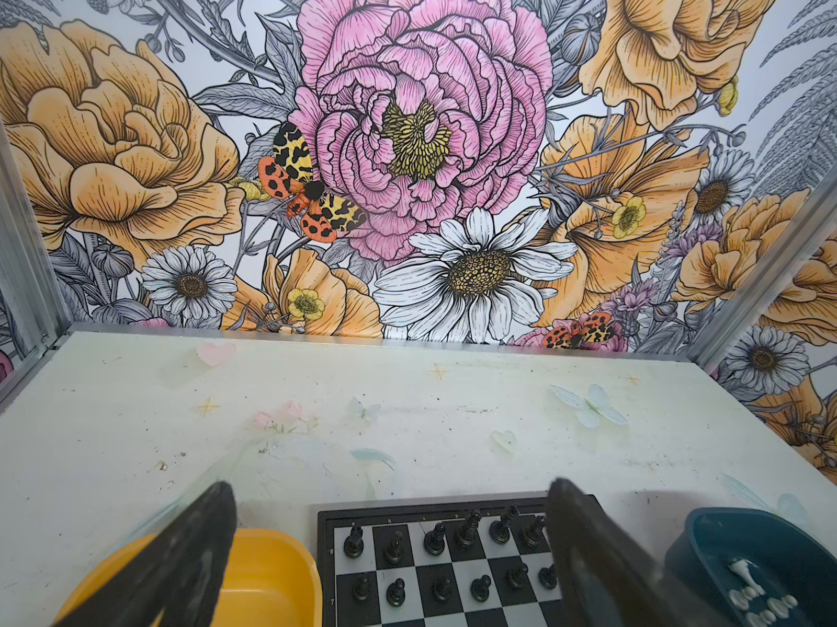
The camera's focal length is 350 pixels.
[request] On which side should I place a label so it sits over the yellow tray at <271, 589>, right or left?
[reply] left
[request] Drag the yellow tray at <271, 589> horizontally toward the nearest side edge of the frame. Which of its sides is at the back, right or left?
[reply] right
